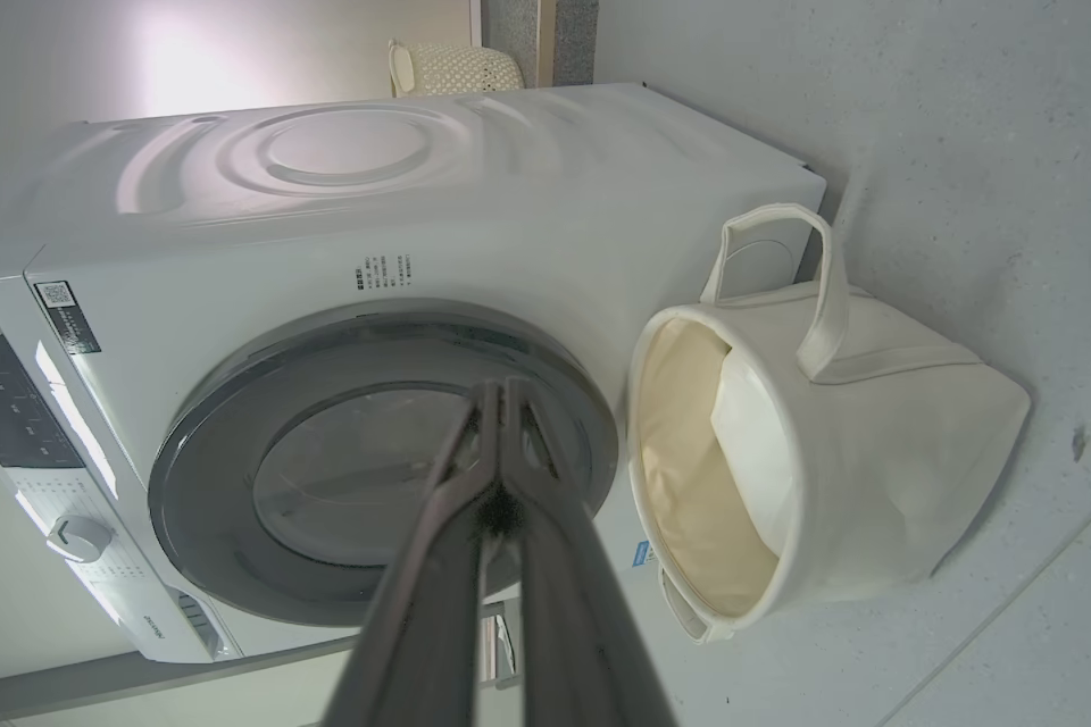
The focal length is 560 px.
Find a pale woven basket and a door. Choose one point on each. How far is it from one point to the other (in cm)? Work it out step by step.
Pale woven basket: pixel (455, 68), depth ≈ 104.5 cm
Door: pixel (381, 476), depth ≈ 63.4 cm
Offset in the image plane ≈ 64.7 cm
Depth offset = 104.5 − 63.4 = 41.1 cm
Total distance = √(offset in the image plane² + depth offset²) = √(64.7² + 41.1²) = 76.7 cm
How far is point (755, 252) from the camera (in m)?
0.564
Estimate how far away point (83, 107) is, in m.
1.124
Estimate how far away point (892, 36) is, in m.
0.488
